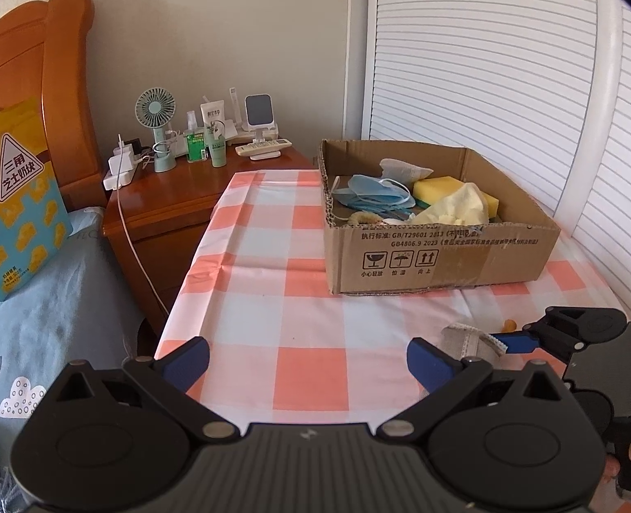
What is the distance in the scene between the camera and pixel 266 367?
22.3 cm

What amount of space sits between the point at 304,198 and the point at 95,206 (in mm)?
546

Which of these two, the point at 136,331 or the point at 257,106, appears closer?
the point at 136,331

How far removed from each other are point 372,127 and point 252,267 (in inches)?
33.33

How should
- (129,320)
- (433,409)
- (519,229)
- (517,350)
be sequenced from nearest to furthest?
(433,409) < (517,350) < (519,229) < (129,320)

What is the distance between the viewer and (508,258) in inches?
10.29

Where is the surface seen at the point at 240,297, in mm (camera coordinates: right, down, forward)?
(-70, 38, 277)

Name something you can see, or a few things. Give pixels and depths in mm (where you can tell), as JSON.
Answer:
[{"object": "small fan", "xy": [156, 111], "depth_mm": 589}, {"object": "wooden nightstand", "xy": [169, 202], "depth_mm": 541}, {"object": "yellow sponge", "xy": [443, 187]}]

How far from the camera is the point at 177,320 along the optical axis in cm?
25.6

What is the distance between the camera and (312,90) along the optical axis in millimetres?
894

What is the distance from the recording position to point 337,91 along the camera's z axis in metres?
0.927

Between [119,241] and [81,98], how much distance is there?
14.78 inches

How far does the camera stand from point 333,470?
4.4 centimetres

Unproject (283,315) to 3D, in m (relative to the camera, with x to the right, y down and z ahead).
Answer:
(-0.028, 0.051, 0.265)

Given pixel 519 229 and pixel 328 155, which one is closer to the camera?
pixel 519 229

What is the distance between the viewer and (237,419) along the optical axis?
18.7cm

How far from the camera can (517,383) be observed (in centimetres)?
7.0

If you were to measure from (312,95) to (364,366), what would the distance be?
91.8 cm
